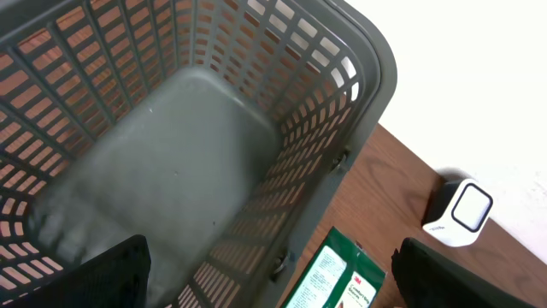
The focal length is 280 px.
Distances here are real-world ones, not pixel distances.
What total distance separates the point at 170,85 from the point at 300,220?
393mm

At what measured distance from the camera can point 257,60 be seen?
0.423 m

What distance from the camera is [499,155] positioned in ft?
1.731

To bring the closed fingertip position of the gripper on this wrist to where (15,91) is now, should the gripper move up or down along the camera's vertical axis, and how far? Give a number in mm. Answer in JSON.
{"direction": "up", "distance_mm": 91}

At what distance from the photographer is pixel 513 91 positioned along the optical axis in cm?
43.4

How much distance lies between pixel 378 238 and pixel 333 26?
0.423m

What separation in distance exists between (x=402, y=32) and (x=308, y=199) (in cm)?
39.6

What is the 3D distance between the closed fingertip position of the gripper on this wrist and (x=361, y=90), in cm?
23.4

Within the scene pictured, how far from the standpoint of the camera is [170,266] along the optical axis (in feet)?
1.366

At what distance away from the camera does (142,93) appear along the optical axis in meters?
0.446

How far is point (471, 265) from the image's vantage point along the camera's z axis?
59.6 cm

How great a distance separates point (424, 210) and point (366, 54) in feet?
1.513

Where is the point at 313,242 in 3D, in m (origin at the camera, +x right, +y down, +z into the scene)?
(0.068, 0.160, 0.503)

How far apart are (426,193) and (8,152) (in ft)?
2.320

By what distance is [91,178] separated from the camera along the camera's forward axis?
0.417 m

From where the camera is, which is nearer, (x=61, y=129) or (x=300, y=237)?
(x=300, y=237)

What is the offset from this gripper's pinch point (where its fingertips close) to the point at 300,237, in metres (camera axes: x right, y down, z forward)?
(0.019, 0.026, 0.105)

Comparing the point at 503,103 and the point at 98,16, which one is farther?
the point at 503,103

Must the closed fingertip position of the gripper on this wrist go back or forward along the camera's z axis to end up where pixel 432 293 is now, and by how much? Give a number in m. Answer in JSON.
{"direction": "back", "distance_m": 0.019}

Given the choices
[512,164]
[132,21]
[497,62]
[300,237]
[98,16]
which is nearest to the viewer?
[300,237]

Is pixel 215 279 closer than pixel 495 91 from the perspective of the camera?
Yes

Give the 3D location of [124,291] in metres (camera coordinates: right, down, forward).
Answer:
(-0.044, 0.040, 0.081)

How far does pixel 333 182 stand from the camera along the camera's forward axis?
217mm

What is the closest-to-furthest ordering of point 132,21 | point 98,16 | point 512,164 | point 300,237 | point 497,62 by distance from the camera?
point 300,237
point 98,16
point 132,21
point 497,62
point 512,164

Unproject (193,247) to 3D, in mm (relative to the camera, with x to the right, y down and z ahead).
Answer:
(-129, 146, 434)

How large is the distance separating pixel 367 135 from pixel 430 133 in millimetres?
431

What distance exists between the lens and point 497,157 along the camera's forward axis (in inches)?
21.04
